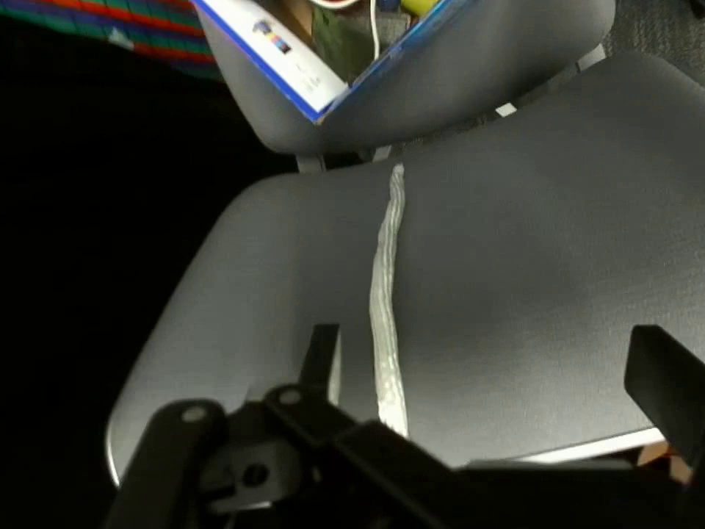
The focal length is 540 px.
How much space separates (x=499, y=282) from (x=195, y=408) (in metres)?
0.244

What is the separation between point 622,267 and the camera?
294 mm

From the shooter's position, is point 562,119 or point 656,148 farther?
point 562,119

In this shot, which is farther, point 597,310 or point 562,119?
point 562,119

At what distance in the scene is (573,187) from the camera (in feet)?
1.191

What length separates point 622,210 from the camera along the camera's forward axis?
0.325 m

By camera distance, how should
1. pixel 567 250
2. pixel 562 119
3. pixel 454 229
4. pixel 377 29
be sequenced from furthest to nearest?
pixel 377 29 > pixel 562 119 > pixel 454 229 > pixel 567 250

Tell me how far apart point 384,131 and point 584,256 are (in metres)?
0.474

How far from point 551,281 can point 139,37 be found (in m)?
0.624

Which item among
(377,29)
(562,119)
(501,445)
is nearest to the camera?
(501,445)

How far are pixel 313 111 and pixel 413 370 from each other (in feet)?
1.040

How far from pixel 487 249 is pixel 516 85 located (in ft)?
1.425

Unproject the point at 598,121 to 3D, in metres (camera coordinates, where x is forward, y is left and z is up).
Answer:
(0.410, -0.191, 0.111)

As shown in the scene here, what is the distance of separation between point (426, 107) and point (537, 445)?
0.549 meters

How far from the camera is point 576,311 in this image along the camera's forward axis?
0.286 m

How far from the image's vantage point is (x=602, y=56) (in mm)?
731

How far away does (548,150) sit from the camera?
41.0 centimetres

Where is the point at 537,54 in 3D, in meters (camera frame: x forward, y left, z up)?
(0.670, -0.234, 0.265)

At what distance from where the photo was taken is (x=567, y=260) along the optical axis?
315 millimetres

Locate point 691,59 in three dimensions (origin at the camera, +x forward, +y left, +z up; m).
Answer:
(1.075, -0.698, 0.422)

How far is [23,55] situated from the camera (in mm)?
483

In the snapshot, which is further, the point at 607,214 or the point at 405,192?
the point at 405,192

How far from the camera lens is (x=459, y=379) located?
0.931 ft
